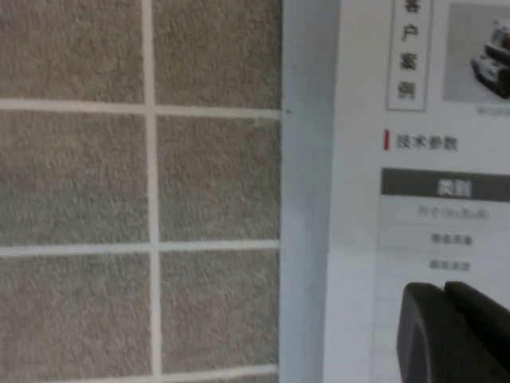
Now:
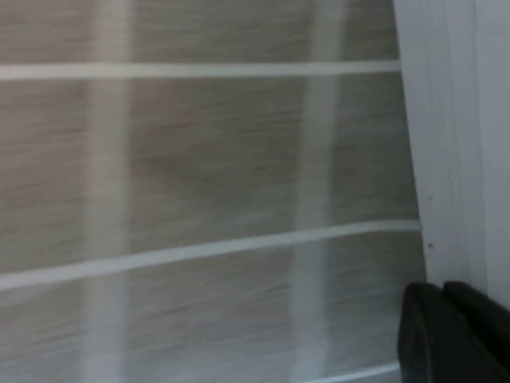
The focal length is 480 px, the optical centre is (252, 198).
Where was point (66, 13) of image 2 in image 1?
out of view
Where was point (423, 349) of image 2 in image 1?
on the gripper
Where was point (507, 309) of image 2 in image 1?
on the gripper
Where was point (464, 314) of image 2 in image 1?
on the gripper
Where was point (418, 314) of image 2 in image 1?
on the gripper
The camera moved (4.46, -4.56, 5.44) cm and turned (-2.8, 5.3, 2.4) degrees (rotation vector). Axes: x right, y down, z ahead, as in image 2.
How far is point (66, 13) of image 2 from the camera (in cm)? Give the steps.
In image 1: out of view, so can't triangulate
Depth: about 11.1 cm
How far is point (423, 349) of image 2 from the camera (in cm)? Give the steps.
In image 1: it moves with the camera, so can't triangulate
Depth: about 9.6 cm
